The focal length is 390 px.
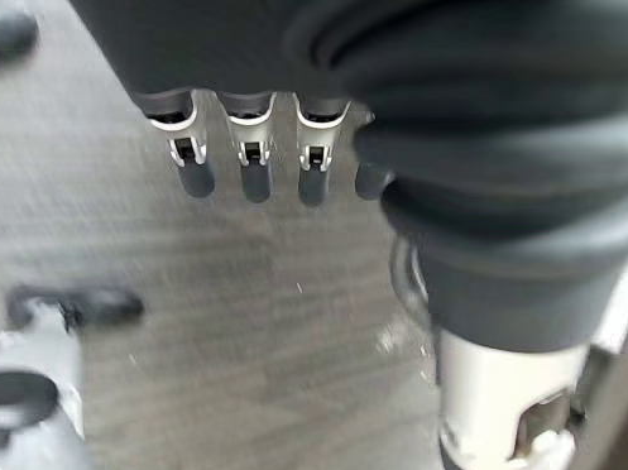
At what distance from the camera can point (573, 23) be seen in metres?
0.04

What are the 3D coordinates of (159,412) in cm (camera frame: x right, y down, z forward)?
(-29.5, 33.9, 72.4)

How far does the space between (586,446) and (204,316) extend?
1.934 ft

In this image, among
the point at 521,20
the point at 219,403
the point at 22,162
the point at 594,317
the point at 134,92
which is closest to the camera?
the point at 521,20

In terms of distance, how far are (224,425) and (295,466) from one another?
0.29 m

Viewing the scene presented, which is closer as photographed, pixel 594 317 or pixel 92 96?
pixel 594 317

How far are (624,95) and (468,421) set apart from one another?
63 mm

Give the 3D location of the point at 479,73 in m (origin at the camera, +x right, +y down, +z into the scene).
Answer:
(0.020, -0.019, 0.049)

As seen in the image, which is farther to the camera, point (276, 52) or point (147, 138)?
point (147, 138)

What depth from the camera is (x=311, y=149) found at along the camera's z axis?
0.16 metres

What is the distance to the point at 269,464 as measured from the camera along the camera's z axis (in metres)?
0.92

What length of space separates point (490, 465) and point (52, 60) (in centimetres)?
62.0

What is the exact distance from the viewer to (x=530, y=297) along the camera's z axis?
0.06m

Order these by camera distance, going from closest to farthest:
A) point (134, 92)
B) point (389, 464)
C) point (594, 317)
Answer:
point (594, 317) < point (134, 92) < point (389, 464)

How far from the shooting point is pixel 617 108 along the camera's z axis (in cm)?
4.7

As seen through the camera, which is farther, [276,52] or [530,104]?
[276,52]

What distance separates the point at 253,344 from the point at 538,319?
2.496 feet

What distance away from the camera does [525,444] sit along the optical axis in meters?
0.08

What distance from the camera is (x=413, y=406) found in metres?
1.13

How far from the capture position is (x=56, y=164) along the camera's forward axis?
0.54 meters

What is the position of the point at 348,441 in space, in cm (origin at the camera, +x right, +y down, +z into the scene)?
(9.3, 57.1, 103.8)

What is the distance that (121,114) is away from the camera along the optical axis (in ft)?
1.83

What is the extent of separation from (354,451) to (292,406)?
1.078ft
